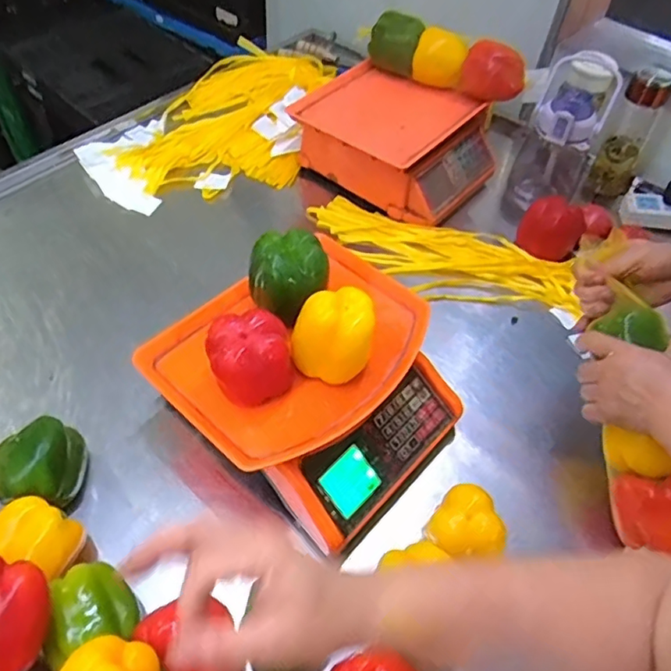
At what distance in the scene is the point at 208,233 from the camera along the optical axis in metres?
0.896

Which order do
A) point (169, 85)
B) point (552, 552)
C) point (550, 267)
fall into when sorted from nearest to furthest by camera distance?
point (552, 552) → point (550, 267) → point (169, 85)

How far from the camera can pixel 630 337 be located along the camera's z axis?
23.50 inches

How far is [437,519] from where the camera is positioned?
56.1cm

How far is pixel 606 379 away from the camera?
1.899ft

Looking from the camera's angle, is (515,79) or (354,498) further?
(515,79)

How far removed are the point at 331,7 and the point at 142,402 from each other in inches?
43.78

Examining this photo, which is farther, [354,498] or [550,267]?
[550,267]

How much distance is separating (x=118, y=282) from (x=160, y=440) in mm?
278

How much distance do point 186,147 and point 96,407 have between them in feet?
1.740

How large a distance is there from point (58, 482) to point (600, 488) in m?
0.608

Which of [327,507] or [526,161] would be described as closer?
[327,507]

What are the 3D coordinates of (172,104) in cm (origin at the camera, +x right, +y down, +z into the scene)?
(-31.5, -44.7, 109.6)

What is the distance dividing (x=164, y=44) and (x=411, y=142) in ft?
3.554

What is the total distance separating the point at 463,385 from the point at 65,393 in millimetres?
503

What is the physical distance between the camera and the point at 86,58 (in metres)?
1.533

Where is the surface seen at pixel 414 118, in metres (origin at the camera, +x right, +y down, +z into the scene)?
(0.128, -0.350, 0.915)

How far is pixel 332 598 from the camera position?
31.5cm

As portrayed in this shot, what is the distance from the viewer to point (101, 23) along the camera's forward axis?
5.467 ft

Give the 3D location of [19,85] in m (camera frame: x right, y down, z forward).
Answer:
(-0.865, -0.685, 1.553)

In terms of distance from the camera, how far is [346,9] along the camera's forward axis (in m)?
1.328

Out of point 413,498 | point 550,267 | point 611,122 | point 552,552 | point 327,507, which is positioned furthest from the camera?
point 611,122

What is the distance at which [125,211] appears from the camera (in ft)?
2.976
